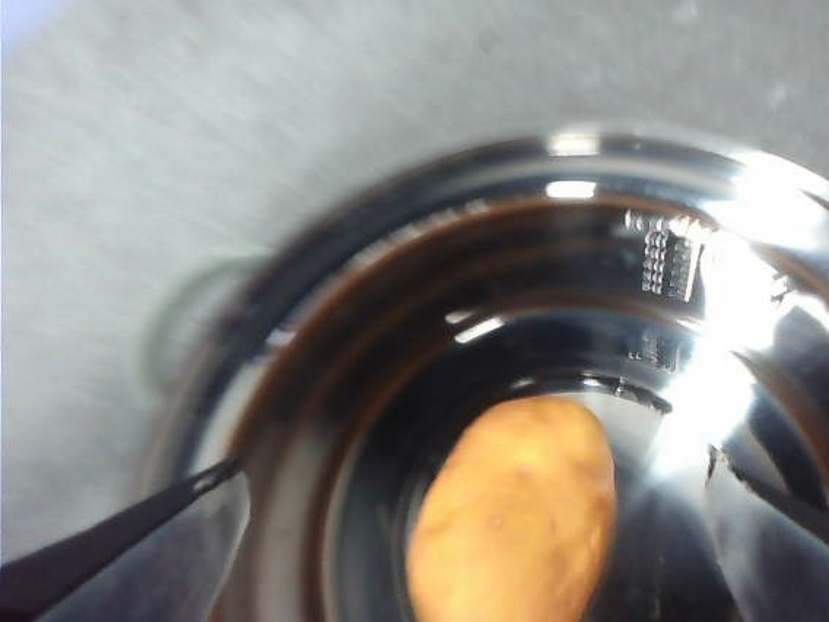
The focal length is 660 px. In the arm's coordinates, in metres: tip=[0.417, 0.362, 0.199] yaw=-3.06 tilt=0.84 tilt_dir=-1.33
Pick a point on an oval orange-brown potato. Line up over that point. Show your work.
Oval orange-brown potato: pixel (514, 529)
Where the gripper would land: (515, 536)
Gap right in the picture ≈ 0.000 m
Gap up in the picture ≈ 0.002 m
Picture right, in the arm's axes = (cos(yaw), sin(yaw)) = (cos(-3.06), sin(-3.06)) = (-0.997, -0.082)
Picture up, in the arm's axes = (-sin(yaw), cos(yaw)) = (0.082, -0.997)
Move = gap right * picture right + gap up * picture up = 0.000 * (-0.997, -0.082) + 0.002 * (0.082, -0.997) = (0.000, -0.002) m
Goal = tip + move = (0.417, 0.362) + (0.000, -0.002) = (0.417, 0.360) m
Length of the move = sqrt(0.000^2 + (-0.002)^2) = 0.002 m
Lined up before moving (within 0.02 m)? 0.002 < 0.02, so yes
